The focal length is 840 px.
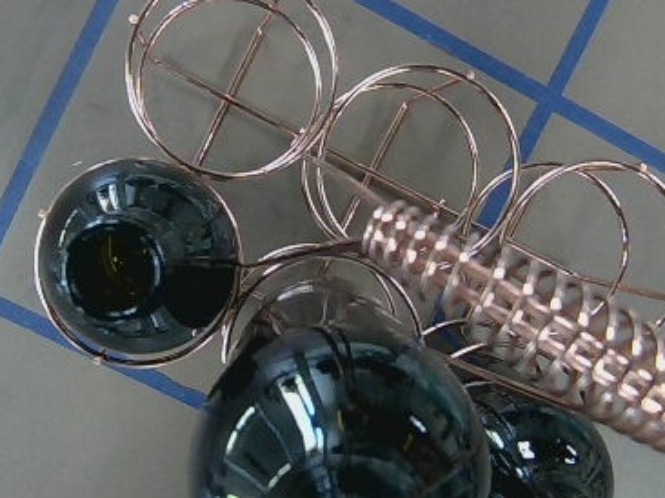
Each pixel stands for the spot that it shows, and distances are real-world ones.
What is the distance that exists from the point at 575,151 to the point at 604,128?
2.1cm

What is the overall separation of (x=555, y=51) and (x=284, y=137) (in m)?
0.157

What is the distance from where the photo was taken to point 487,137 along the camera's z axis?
0.474 m

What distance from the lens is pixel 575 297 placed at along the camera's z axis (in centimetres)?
15.2

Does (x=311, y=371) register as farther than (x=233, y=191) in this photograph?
No

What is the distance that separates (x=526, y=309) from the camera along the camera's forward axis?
0.494 feet

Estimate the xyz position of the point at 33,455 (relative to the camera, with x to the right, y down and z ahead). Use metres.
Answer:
(-0.167, 0.115, 0.458)

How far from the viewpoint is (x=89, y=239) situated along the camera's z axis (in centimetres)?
20.5

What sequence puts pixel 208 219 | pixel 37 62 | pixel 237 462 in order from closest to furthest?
pixel 237 462, pixel 208 219, pixel 37 62

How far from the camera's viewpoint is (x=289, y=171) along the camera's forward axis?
0.463 metres

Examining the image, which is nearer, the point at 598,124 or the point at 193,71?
the point at 193,71

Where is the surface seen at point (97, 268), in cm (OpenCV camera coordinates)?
(-5.8, 0.5, 20.5)

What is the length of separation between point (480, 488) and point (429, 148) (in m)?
0.293

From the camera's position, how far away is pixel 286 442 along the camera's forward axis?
18.7cm

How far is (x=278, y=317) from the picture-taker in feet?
0.890

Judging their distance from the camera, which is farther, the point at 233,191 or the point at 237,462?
the point at 233,191

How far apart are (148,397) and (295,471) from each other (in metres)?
0.300

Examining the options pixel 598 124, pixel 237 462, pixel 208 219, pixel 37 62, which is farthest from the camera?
pixel 598 124

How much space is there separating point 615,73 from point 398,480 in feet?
1.202

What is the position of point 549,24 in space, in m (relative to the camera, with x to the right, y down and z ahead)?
(0.119, -0.123, 0.474)

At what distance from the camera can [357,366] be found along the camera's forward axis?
19.9 cm

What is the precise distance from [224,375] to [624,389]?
0.334ft

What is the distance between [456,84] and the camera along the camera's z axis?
469 millimetres
